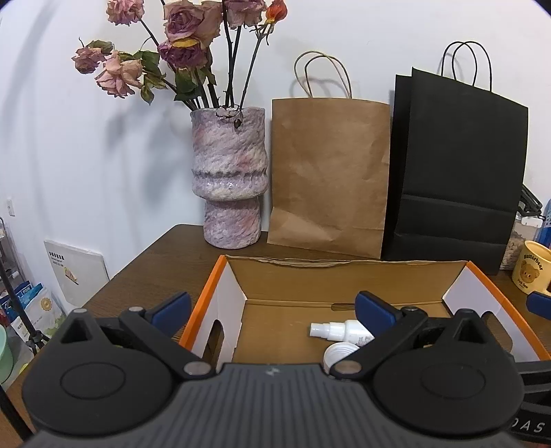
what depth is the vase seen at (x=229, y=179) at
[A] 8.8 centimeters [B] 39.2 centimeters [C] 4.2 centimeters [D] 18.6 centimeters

[B] 39.2 centimeters

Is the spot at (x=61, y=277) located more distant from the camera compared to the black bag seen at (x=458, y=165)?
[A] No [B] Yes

[B] Yes

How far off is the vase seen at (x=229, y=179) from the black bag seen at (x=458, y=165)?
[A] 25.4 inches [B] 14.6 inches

[B] 14.6 inches

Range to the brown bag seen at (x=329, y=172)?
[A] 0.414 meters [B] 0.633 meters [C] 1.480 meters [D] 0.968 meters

[A] 0.414 meters

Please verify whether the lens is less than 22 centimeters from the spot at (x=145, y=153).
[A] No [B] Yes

[A] No

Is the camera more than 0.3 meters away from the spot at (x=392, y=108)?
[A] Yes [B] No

[A] Yes

